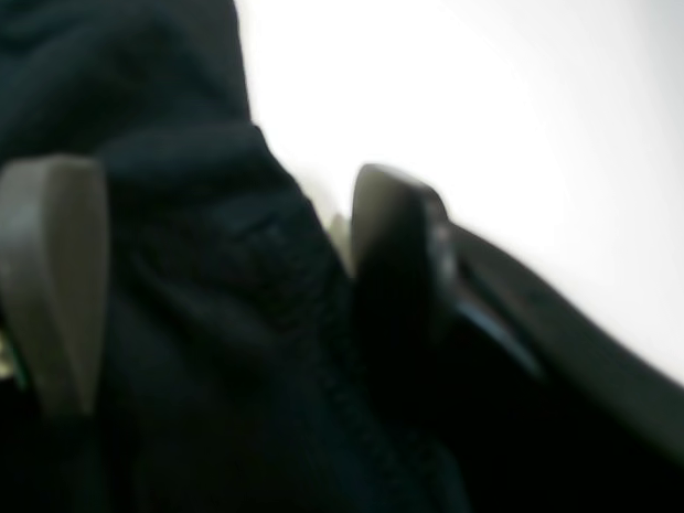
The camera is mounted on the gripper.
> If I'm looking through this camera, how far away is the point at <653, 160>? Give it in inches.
5.1 inches
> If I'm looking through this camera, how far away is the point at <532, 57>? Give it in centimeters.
13.3 centimeters
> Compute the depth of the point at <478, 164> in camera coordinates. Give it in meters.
0.126 meters
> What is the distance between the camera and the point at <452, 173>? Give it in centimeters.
12.5 centimeters
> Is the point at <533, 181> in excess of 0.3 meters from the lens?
no
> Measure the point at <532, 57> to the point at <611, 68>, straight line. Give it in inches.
0.6 inches
